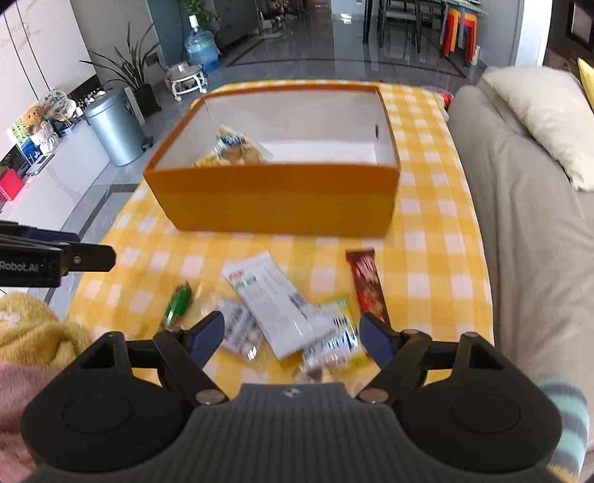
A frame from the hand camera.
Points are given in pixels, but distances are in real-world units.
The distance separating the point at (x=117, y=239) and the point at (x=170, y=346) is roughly 15.5 inches.
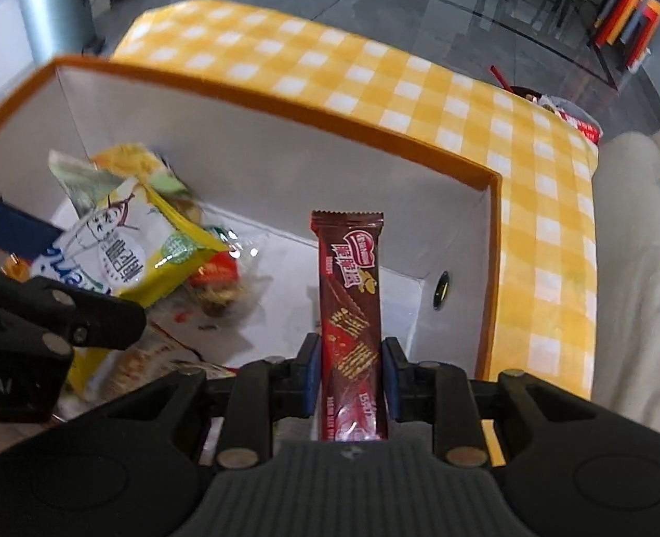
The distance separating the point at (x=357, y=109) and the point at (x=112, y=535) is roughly 14.8 inches.
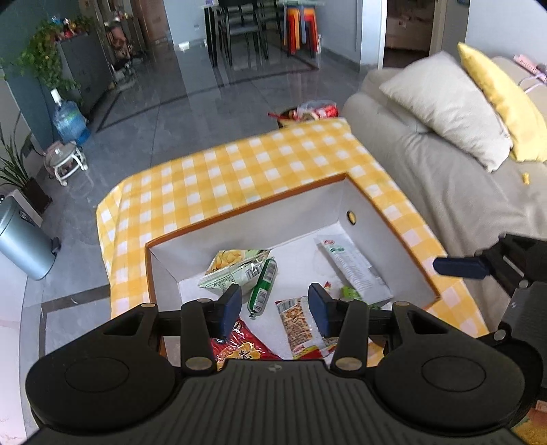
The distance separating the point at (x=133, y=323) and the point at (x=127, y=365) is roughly 1.2 inches.
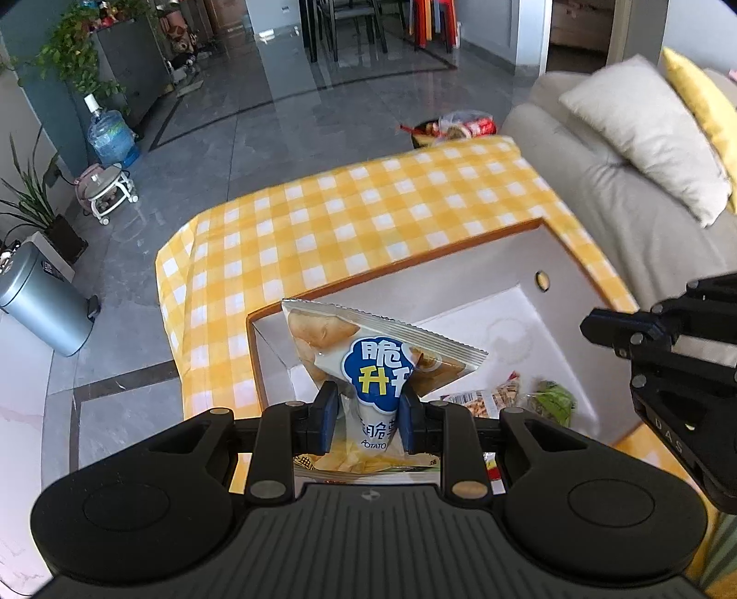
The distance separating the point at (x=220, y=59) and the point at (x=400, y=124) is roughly 118.9 inches.
